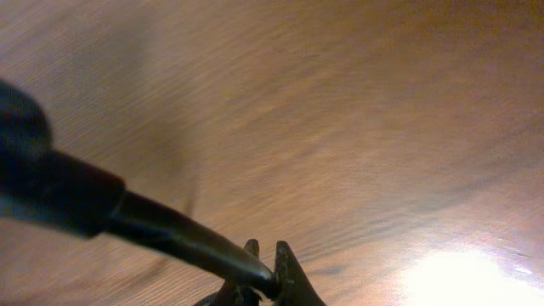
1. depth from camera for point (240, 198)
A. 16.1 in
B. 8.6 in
B. 8.6 in
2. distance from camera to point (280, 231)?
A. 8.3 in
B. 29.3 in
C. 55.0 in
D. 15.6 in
A. 8.3 in
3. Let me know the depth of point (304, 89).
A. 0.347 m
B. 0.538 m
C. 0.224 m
C. 0.224 m
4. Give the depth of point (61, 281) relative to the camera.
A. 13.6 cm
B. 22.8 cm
B. 22.8 cm
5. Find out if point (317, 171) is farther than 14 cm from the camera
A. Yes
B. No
A. Yes
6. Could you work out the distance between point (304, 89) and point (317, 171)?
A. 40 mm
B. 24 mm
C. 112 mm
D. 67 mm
D. 67 mm
